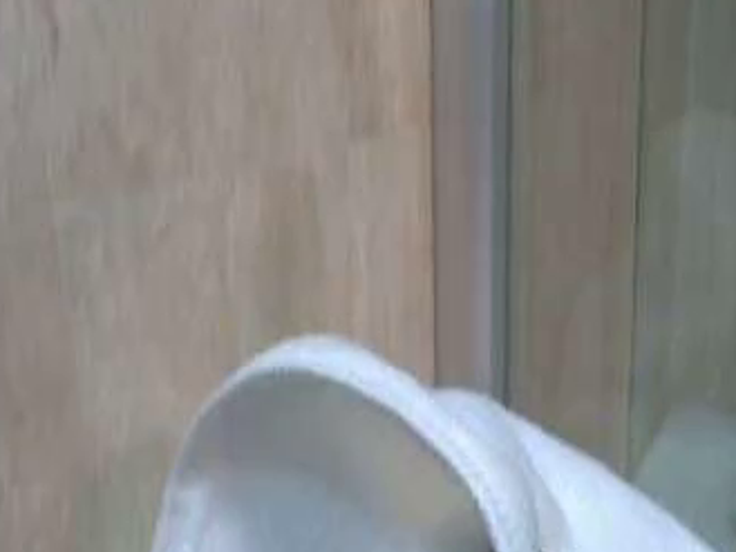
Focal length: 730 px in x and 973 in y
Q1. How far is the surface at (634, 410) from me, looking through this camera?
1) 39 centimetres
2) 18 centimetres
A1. 1) 39 centimetres

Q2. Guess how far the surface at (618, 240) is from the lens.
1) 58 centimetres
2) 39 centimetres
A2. 2) 39 centimetres

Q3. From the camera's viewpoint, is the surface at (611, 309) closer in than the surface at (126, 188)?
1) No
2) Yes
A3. 1) No

